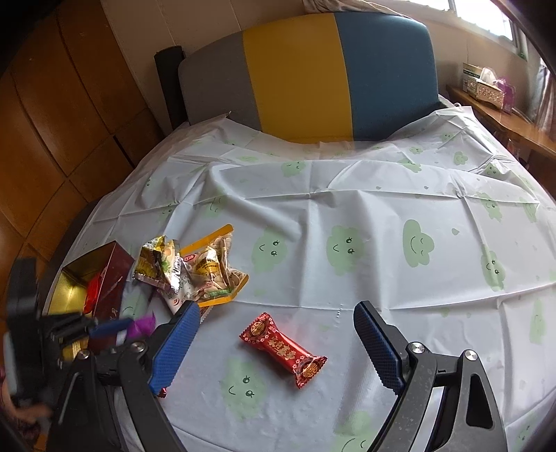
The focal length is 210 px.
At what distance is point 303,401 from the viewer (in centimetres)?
15.3

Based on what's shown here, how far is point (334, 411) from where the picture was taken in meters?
0.141

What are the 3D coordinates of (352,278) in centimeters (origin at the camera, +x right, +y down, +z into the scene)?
(8.2, 3.9, 21.7)

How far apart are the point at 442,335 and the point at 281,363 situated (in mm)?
165

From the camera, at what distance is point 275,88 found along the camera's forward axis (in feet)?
2.211

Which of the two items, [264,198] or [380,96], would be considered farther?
[380,96]

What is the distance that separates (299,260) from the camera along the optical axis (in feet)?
0.808

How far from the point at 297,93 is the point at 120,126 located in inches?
41.86

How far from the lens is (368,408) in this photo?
0.438 feet

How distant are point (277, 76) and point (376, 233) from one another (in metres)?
0.748

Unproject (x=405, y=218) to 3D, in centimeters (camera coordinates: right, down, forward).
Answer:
(17.1, -3.2, 24.3)

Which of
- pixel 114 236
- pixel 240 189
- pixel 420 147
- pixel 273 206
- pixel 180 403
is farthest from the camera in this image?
pixel 420 147

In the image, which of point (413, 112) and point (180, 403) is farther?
point (413, 112)

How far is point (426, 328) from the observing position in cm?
16.3

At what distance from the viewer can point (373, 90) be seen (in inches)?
22.54

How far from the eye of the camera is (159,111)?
1.108 metres

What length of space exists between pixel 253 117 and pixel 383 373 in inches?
36.61
